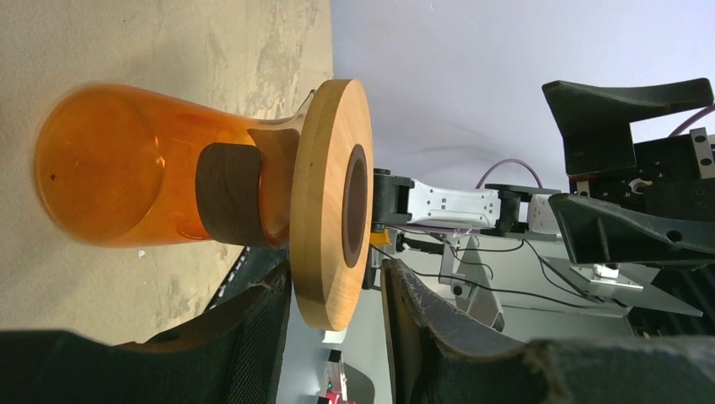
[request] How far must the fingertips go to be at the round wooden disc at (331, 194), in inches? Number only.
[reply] 1.3
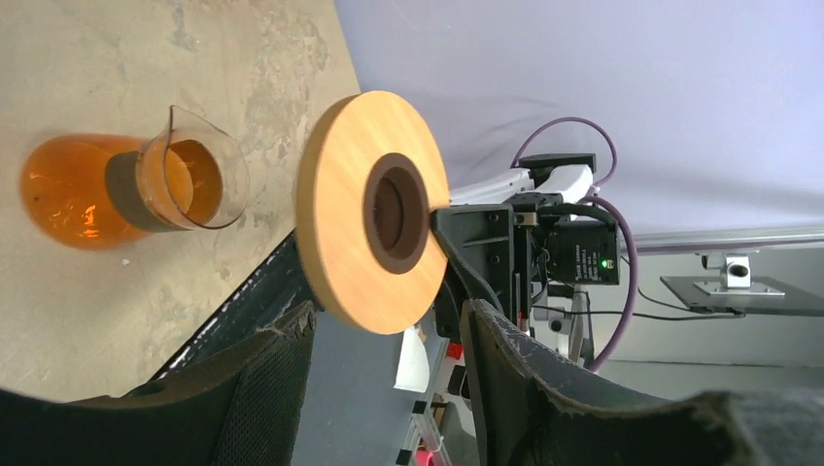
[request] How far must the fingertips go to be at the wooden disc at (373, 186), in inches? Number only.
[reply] 2.6
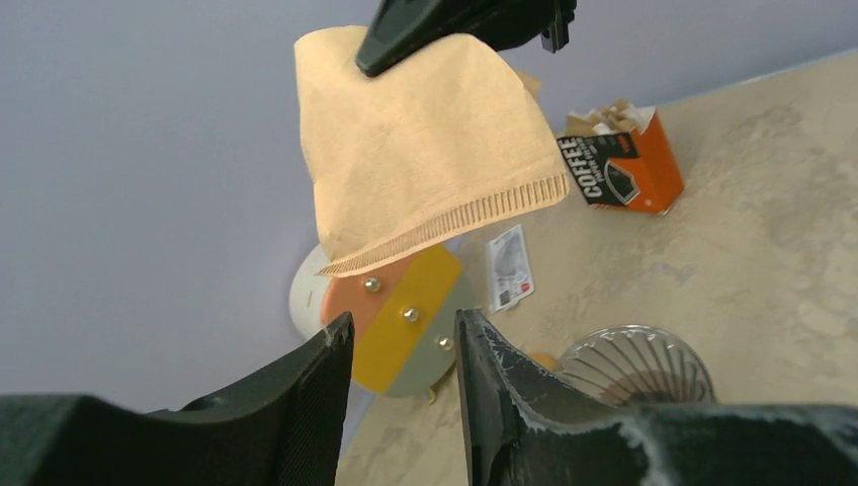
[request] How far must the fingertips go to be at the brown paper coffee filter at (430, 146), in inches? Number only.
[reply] 2.3
